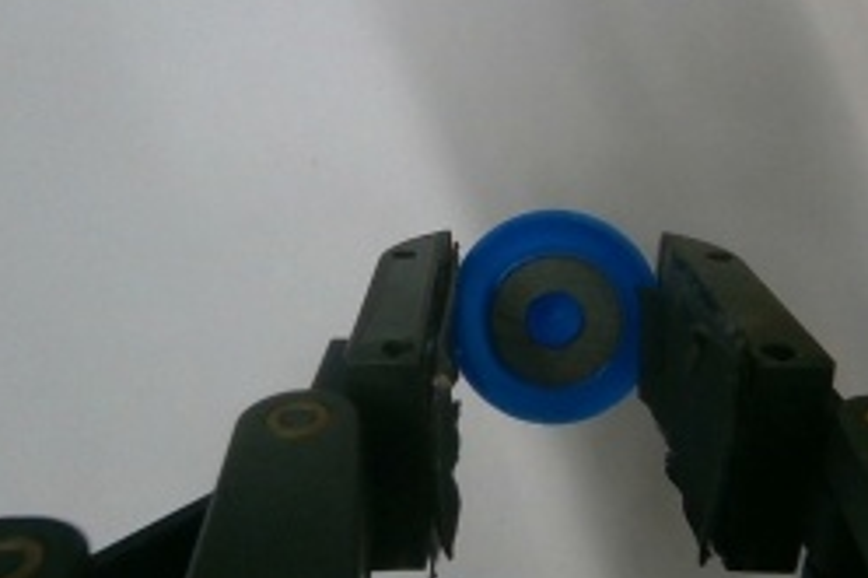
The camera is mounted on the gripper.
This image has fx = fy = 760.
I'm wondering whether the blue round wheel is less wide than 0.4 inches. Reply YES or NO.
NO.
